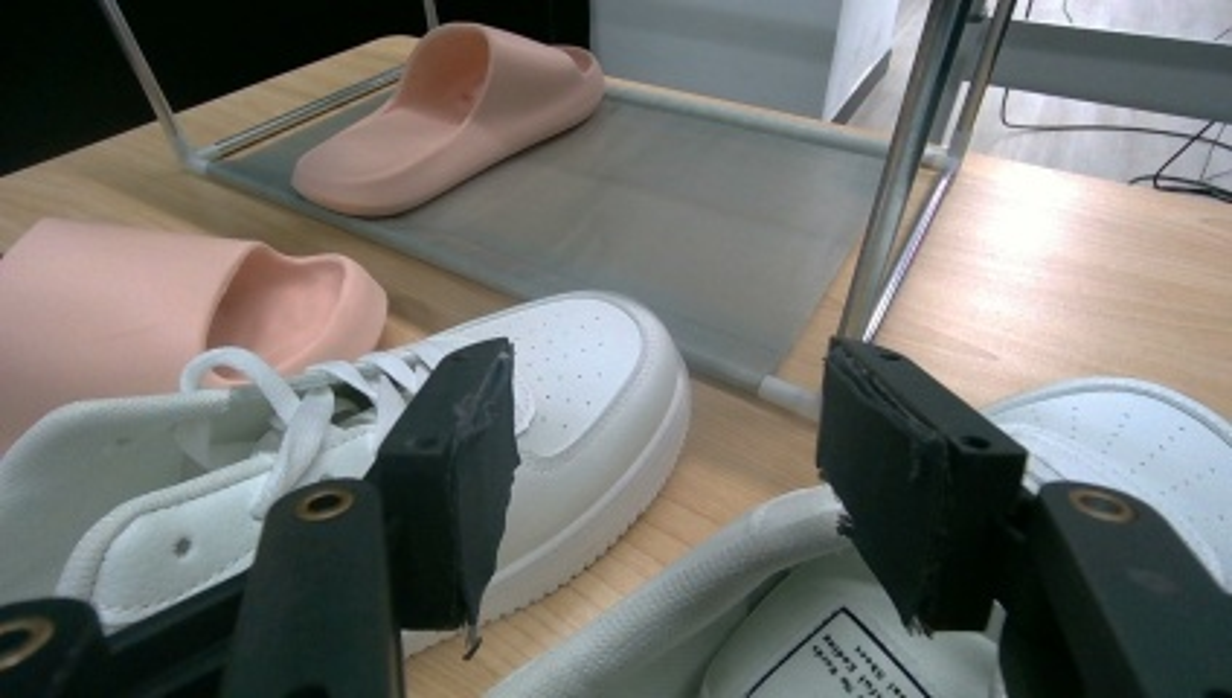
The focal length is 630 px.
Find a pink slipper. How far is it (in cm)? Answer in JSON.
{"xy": [495, 91], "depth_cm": 41.5}
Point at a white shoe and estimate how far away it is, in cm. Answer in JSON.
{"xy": [138, 513], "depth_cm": 12.4}
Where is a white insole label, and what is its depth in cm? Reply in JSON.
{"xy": [841, 664], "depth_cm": 14.0}
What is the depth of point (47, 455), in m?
0.15
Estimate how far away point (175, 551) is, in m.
0.13
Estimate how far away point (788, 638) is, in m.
0.15
